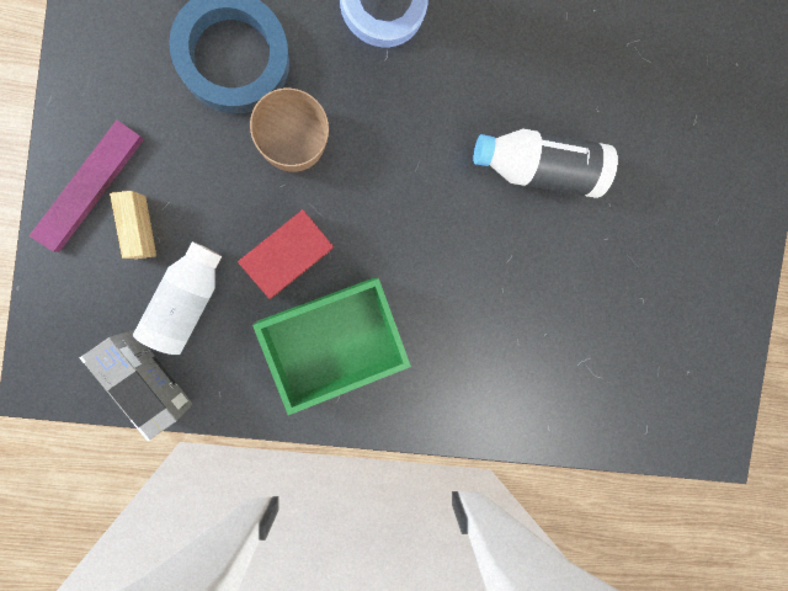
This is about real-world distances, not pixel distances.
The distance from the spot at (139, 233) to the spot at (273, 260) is 12.5 centimeters.
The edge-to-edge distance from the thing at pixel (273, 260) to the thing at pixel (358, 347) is 1.7 centimeters.
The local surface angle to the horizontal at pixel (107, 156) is 0°.
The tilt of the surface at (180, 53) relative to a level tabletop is 0°.
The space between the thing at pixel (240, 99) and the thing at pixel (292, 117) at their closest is 0.6 centimeters.
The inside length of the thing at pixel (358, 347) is 11.6 centimeters.
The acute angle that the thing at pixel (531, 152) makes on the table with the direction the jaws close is 9°.
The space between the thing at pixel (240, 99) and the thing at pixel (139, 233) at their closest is 11.0 centimeters.
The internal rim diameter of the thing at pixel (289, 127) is 7.1 centimeters.
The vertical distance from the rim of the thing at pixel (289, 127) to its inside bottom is 3.5 centimeters.
